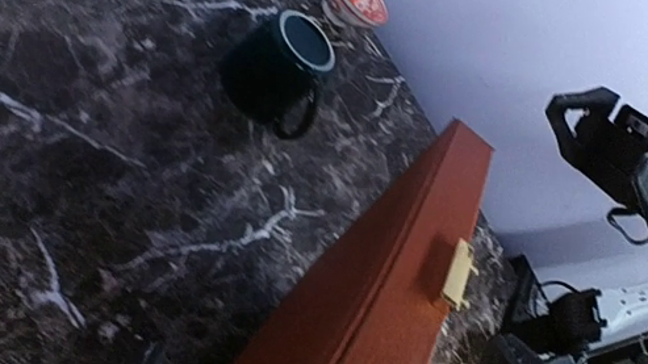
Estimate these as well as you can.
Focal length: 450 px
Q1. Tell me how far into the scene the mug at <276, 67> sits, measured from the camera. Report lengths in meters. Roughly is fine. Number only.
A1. 0.41

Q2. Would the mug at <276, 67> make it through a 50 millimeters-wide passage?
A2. No

